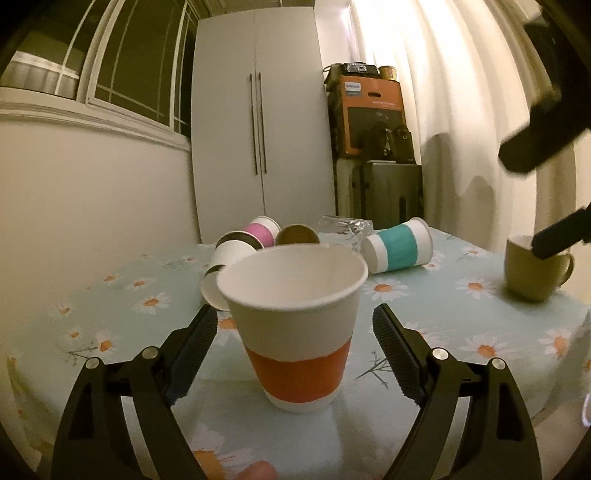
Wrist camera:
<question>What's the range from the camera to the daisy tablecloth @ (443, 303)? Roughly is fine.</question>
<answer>Approximately 212 mm</answer>
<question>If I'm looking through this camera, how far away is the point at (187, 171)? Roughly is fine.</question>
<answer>Approximately 1445 mm</answer>
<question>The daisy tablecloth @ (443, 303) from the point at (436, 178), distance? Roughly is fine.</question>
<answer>Approximately 978 mm</answer>
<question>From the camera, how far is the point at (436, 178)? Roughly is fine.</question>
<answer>Approximately 938 mm</answer>
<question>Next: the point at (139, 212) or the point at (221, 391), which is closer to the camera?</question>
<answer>The point at (221, 391)</answer>
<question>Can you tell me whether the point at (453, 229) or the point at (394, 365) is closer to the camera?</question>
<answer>The point at (394, 365)</answer>
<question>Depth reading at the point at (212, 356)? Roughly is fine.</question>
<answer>Approximately 169 mm</answer>
